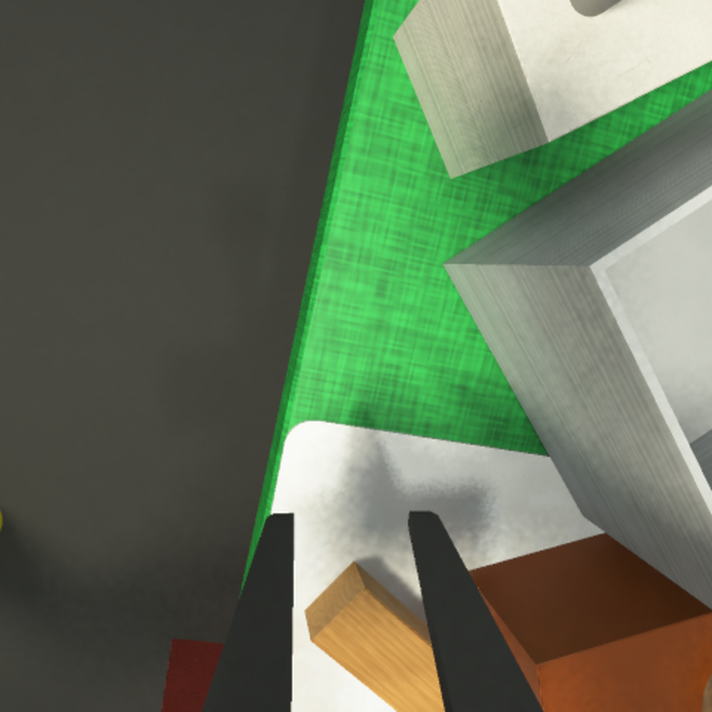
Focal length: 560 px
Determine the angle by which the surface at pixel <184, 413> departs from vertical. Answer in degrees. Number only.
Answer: 90
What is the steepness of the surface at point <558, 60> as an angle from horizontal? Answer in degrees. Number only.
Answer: 0
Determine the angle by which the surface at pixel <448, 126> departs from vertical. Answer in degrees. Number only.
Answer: 0
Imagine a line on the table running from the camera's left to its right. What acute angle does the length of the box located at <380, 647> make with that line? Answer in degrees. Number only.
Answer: 46
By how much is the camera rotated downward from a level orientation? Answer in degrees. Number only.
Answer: 74
